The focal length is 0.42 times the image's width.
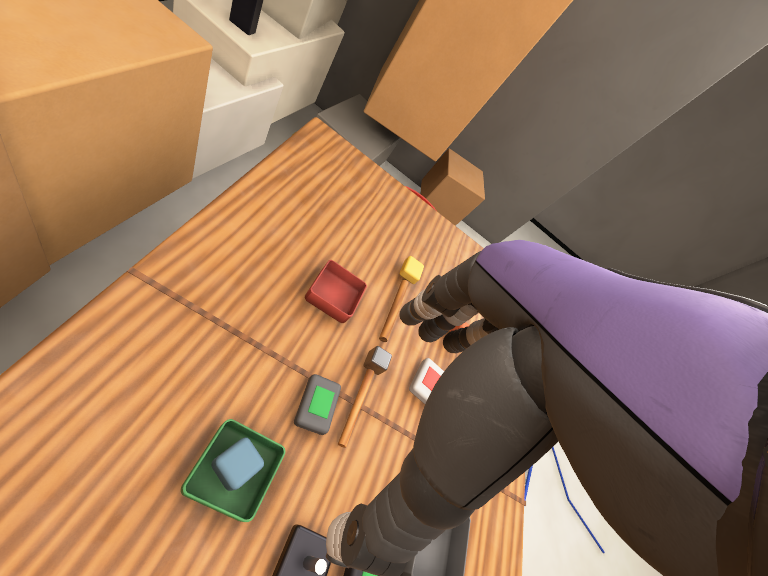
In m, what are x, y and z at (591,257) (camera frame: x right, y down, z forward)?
(2.053, -0.302, 3.382)

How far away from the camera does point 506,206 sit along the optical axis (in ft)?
7.775

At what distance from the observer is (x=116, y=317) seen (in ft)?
1.673

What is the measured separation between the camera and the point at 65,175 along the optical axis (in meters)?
0.743

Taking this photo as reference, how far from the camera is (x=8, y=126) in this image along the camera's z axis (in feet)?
1.896

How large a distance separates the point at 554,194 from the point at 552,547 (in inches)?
76.58

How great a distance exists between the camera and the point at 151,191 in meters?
1.055

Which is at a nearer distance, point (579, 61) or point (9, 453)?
point (9, 453)

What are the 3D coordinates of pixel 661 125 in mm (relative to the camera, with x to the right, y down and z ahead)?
(2015, -1180, 2482)

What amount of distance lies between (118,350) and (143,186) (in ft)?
2.360

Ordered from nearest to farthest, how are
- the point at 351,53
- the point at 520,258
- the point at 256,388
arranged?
the point at 520,258
the point at 256,388
the point at 351,53

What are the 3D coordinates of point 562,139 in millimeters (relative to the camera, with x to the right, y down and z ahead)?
(1033, -859, 1978)

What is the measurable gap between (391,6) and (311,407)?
2.079m

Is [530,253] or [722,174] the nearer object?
[530,253]

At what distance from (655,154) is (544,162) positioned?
1240 millimetres

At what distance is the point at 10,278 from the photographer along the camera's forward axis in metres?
0.735

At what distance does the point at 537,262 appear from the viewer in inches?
3.74

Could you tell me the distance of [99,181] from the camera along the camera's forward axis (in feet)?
2.757

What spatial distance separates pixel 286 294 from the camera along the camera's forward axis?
67.7 centimetres

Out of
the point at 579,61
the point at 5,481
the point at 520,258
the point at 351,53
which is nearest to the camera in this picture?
the point at 520,258

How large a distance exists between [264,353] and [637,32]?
213.2 centimetres

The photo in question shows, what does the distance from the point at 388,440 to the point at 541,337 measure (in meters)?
0.632

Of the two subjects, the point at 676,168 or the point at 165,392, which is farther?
the point at 676,168
